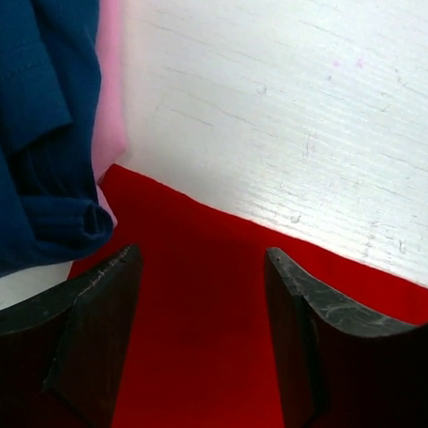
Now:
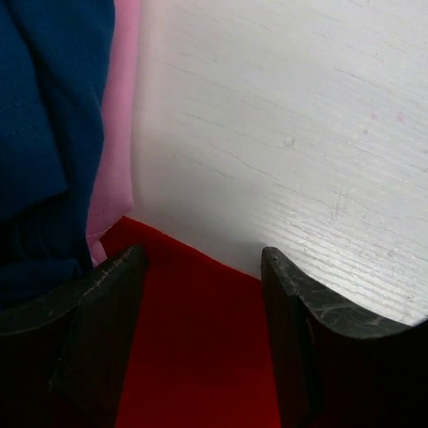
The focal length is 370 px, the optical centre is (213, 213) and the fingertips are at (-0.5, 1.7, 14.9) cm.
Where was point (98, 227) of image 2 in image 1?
[99, 166]
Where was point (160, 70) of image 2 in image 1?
[140, 28]
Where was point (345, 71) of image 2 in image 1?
[309, 23]
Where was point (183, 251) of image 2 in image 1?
[173, 197]
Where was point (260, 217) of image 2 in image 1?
[240, 160]
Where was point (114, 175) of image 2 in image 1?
[109, 118]
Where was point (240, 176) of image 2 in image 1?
[220, 124]
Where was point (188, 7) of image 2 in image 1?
out of view
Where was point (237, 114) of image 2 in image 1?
[214, 66]
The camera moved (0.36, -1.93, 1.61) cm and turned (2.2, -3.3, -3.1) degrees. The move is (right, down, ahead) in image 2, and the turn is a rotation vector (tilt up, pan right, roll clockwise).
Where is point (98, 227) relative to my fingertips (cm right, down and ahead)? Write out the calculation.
Same point in image 1: (99, 166)
Lens distortion: small
With the camera's turn undone = (99, 166) rotated by (-2.2, 3.3, 3.1) degrees = (125, 176)
Disparity in y = 176 − 227 = -51 px
Pixels from centre = 176 − 213 = -37 px
Depth = (focal length × move down − pixels from centre × move ahead) ÷ disparity = (370 × (-1.93) − (-37) × 1.61) ÷ (-51) = (-714.1 − (-59.57)) ÷ (-51) = -654.53 ÷ (-51) = 12.8 cm
Right of the camera = (x − centre x) × depth ÷ focal length = (98 − 213) × 12.8 ÷ 370 = -4.0 cm
Down from the camera = (y − centre y) × depth ÷ focal length = (227 − 213) × 12.8 ÷ 370 = 0.5 cm
Offset = (right, down, depth) − fingertips = (-4.0, 0.5, 12.8) − (-0.5, 1.7, 14.9) = (-3.5, -1.2, -2.1) cm
Is that point where the fingertips would close? no
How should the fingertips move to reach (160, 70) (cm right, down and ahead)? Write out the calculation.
Same point in image 1: (140, 28)
Lens distortion: small
With the camera's turn undone = (140, 28) rotated by (-2.2, 3.3, 3.1) degrees = (172, 44)
Disparity in y = 44 − 70 = -26 px
Pixels from centre = 44 − 213 = -169 px
Depth = (focal length × move down − pixels from centre × move ahead) ÷ disparity = (370 × (-1.93) − (-169) × 1.61) ÷ (-26) = (-714.1 − (-272.09)) ÷ (-26) = -442.01 ÷ (-26) = 17.0 cm
Right of the camera = (x − centre x) × depth ÷ focal length = (160 − 213) × 17.0 ÷ 370 = -2.4 cm
Down from the camera = (y − centre y) × depth ÷ focal length = (70 − 213) × 17.0 ÷ 370 = -6.6 cm
Offset = (right, down, depth) − fingertips = (-2.4, -6.6, 17.0) − (-0.5, 1.7, 14.9) = (-1.9, -8.3, 2.1) cm
Is that point where the fingertips would close? no
